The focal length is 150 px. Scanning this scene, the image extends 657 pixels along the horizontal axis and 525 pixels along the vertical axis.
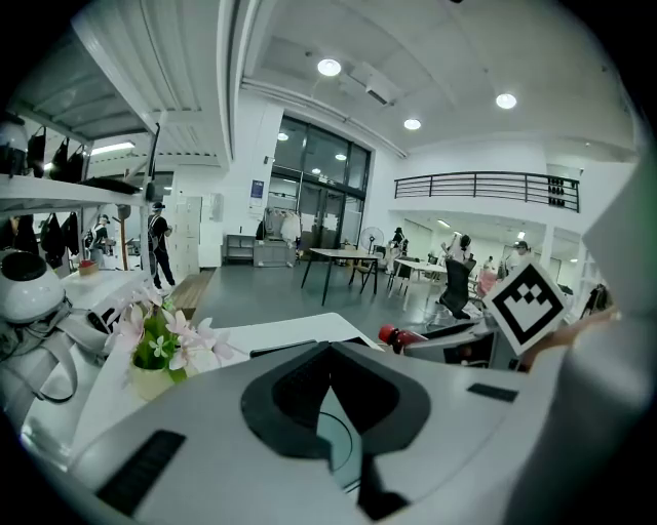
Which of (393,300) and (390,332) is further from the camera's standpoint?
(393,300)

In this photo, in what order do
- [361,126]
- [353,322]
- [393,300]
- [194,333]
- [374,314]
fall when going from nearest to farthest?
[194,333]
[353,322]
[374,314]
[393,300]
[361,126]

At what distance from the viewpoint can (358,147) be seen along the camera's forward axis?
4.872m

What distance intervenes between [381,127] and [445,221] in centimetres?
420.6

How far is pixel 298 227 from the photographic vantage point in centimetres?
426.5

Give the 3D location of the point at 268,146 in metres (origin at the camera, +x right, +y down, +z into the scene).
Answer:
(-1.564, -3.206, 3.417)

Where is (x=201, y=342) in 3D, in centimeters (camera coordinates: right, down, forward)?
(-21.2, 13.2, 20.5)

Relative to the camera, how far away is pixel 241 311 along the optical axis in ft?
5.761

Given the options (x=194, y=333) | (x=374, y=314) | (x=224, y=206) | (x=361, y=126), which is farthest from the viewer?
(x=361, y=126)

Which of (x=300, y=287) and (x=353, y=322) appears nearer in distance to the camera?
(x=353, y=322)

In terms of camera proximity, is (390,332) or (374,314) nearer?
(390,332)

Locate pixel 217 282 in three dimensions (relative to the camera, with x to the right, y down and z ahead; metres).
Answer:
(-1.975, 0.309, 2.455)

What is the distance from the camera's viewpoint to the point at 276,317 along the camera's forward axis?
1.755m

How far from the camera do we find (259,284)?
8.704 feet

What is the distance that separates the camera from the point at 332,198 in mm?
4947

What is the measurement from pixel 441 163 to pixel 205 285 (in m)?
7.339

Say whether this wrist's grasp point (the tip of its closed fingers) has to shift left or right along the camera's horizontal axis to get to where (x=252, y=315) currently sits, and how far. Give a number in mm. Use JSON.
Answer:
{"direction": "left", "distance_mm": 903}

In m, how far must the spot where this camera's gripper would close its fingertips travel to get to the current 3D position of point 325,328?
0.407

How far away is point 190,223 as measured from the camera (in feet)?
8.843

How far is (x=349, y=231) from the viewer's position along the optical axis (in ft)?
18.187

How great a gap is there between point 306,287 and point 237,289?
1179mm

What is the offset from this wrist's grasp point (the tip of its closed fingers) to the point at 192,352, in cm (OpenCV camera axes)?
(-21.3, 7.9, 6.4)

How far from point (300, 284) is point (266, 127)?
14.047 feet

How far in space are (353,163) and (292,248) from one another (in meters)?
3.891

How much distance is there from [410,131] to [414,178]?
174.2 centimetres

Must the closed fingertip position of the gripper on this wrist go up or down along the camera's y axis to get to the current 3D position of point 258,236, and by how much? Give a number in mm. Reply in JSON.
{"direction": "up", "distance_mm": 801}

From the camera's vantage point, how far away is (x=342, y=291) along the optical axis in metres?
2.815
